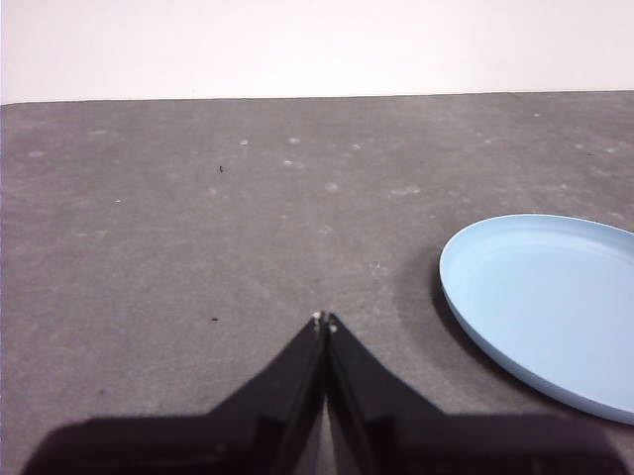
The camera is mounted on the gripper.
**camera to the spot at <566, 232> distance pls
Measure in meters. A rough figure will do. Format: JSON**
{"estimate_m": 0.38}

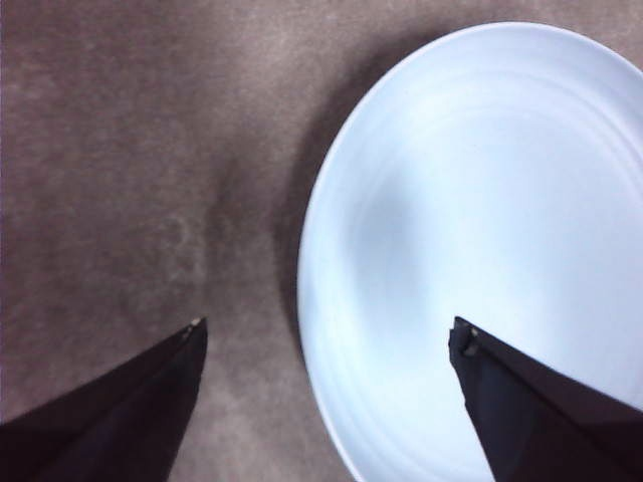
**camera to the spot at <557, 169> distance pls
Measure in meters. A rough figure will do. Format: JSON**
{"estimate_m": 0.20}

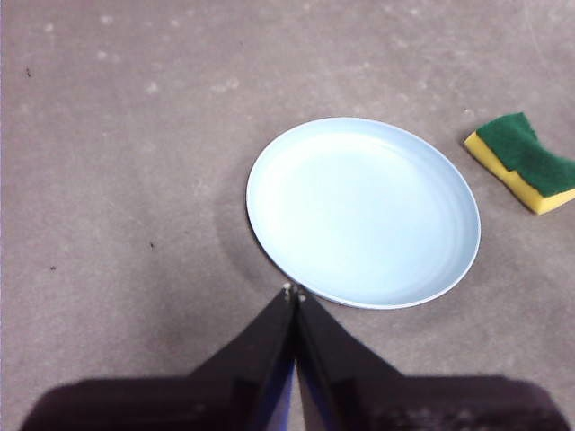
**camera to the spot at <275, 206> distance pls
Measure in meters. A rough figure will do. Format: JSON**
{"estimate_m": 0.36}

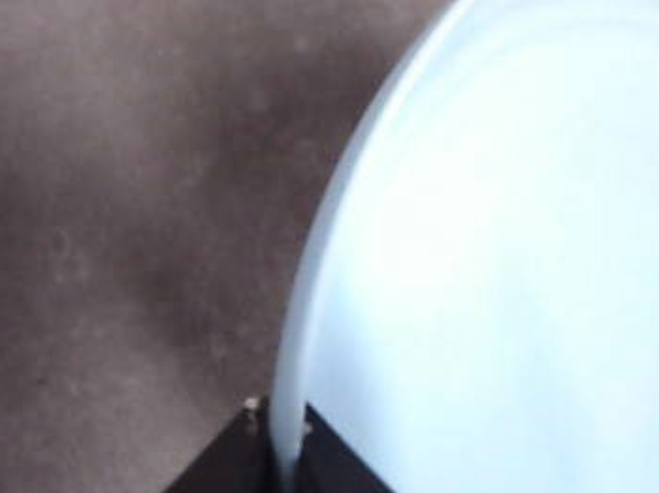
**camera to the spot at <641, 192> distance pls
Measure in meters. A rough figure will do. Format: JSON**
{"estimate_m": 0.19}

